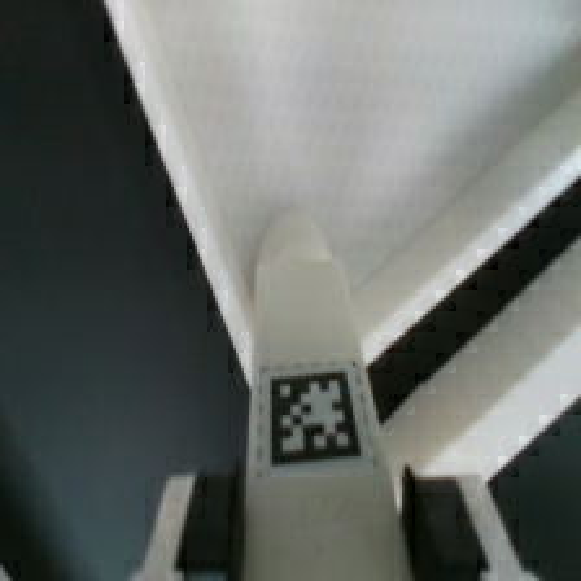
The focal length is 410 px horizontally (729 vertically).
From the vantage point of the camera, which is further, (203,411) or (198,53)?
(203,411)

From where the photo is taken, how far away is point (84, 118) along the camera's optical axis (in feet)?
0.529

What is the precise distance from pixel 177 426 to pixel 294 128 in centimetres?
9.6

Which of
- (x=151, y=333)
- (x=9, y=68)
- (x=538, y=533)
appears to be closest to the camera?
(x=9, y=68)

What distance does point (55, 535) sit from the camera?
20.1 cm

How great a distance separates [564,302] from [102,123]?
0.202 metres

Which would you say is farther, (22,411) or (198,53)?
(22,411)

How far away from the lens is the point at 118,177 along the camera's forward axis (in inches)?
6.60

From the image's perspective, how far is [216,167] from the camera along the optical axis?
169mm

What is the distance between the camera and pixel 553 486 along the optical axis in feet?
0.756

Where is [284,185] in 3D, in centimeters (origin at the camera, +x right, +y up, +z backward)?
(-0.5, 2.4, -17.4)

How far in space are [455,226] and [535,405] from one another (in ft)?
0.183

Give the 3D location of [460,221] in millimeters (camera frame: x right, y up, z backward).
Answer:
(71, 15, -176)

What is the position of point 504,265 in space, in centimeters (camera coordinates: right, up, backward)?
(10.0, 0.5, -19.5)

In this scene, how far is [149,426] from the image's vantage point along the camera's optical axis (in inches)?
7.62

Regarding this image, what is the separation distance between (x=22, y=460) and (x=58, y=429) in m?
0.020

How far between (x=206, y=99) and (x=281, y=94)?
3.0 centimetres

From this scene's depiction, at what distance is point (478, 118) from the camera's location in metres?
0.177

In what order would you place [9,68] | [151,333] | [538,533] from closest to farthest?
[9,68] < [151,333] < [538,533]

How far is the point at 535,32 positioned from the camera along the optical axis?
172mm

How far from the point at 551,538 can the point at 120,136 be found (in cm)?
25.9

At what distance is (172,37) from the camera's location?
15.7 centimetres
